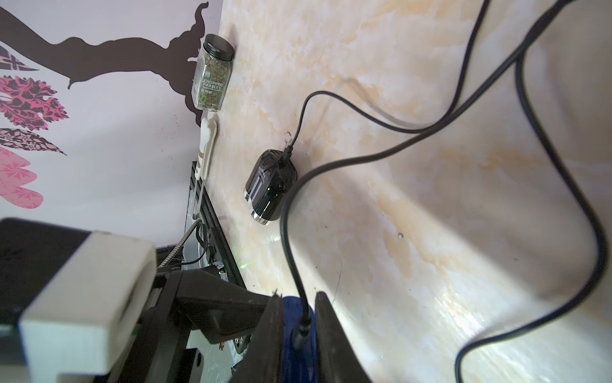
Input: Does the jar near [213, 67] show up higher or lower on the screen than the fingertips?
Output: higher
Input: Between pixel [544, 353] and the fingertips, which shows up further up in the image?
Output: the fingertips
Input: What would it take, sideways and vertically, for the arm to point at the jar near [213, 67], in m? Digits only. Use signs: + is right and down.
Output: [-0.133, -0.090]
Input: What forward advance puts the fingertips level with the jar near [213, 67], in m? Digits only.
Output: 0.306
